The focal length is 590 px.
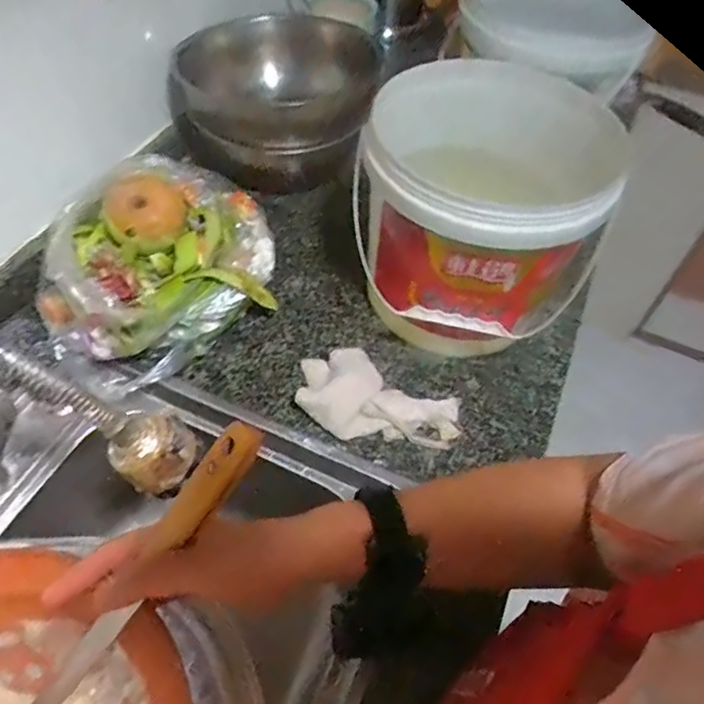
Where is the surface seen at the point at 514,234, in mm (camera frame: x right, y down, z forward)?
(131, -95, 473)

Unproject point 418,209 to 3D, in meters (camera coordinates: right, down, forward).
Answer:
(0.055, -0.118, 0.485)

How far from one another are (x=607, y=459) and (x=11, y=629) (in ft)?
1.381

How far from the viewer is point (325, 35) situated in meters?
0.738

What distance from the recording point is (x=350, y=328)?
65.7cm

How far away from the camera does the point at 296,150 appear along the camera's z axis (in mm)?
719

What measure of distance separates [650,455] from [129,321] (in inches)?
17.55

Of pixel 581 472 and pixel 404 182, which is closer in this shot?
pixel 581 472

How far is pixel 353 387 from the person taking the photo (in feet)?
1.927

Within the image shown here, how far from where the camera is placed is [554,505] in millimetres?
359

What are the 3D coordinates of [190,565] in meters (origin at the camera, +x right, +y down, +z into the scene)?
(-0.106, 0.141, 0.386)

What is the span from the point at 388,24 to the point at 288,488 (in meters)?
0.846

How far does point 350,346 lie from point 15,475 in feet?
1.140

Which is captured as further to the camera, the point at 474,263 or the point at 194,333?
the point at 194,333

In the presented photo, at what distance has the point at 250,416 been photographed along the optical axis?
1.913 ft

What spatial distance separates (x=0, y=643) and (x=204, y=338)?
311 millimetres

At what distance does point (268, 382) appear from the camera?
612mm

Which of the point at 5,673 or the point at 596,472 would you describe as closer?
the point at 596,472

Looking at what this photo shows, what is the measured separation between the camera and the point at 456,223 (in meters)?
0.476

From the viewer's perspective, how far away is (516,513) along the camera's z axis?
368 millimetres

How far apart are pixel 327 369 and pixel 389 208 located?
0.181m

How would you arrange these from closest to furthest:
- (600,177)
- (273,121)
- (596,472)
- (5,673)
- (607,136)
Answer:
(596,472)
(5,673)
(607,136)
(600,177)
(273,121)

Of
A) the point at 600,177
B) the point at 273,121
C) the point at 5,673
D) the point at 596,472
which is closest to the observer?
the point at 596,472
